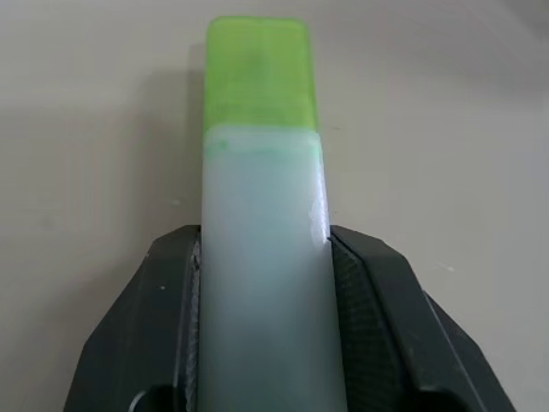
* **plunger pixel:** not found
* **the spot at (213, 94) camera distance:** 9.9 cm
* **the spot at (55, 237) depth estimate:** 9.9 cm
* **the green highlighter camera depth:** 8.7 cm
